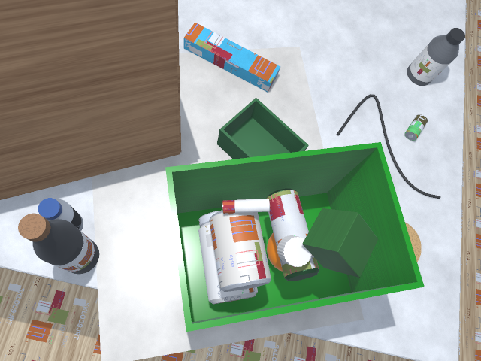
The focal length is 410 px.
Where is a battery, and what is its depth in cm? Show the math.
Position in the image: (246, 205)
Opposite edges: (222, 206), (269, 205)
Apparent size = √((269 − 222)² + (206 − 205)²) = 47 px
Physical size ≈ 6.5 cm
Depth = focal length × physical size / apparent size = 410 × 6.5 / 47 = 56.7 cm
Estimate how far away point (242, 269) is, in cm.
55.2
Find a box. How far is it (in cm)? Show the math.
Position in the image: (231, 57)
Opposite edges: (187, 33), (274, 80)
Apparent size = √((274 − 187)² + (80 − 33)²) = 99 px
Physical size ≈ 19.7 cm
Depth = focal length × physical size / apparent size = 410 × 19.7 / 99 = 81.6 cm
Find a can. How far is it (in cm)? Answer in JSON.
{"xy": [290, 225], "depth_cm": 60.4}
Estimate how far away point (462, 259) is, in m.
1.49
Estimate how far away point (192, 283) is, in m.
0.69
